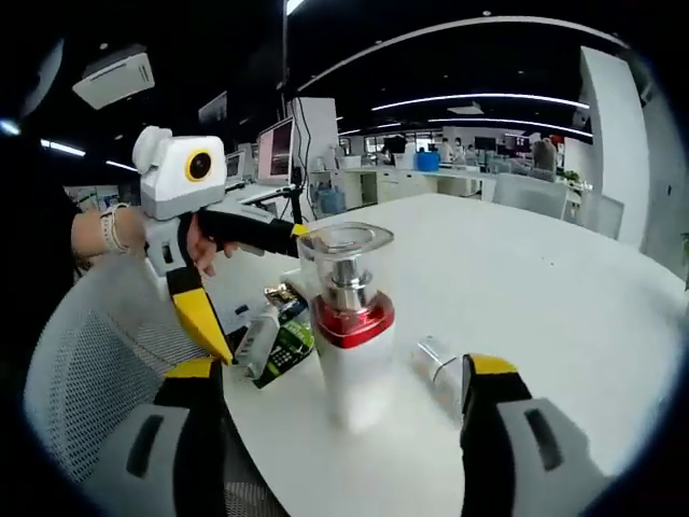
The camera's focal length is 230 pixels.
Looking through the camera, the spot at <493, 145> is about 3.820 meters away.
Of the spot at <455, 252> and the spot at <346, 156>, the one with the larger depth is the spot at <346, 156>.
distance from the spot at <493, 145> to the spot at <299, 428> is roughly 5.682 meters
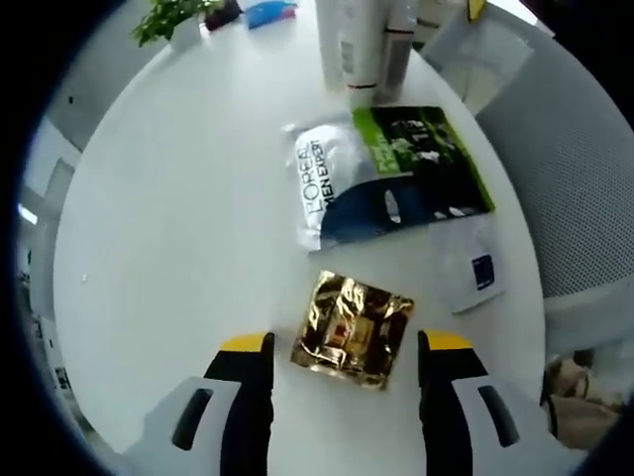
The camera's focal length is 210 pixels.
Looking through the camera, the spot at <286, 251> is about 0.135 meters away.
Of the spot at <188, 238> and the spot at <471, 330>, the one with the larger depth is the spot at <188, 238>.
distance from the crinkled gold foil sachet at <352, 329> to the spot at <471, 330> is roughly 0.086 meters
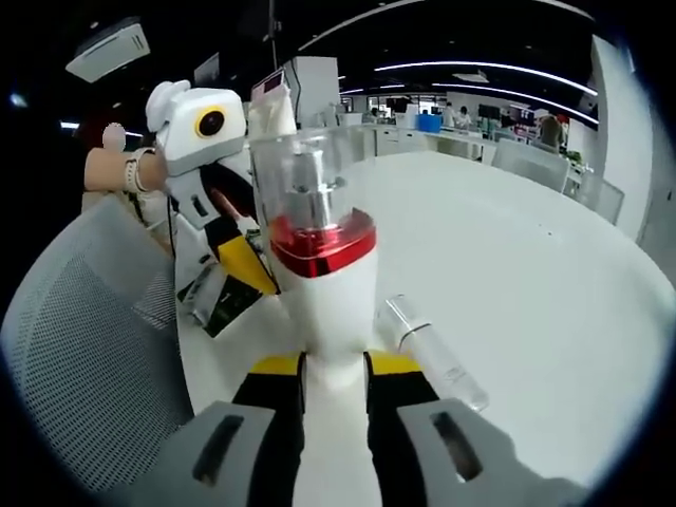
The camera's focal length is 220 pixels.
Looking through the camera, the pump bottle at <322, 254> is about 0.075 meters away.
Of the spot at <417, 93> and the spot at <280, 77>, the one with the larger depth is the spot at <417, 93>.
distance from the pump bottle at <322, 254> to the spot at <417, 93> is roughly 6.749 meters
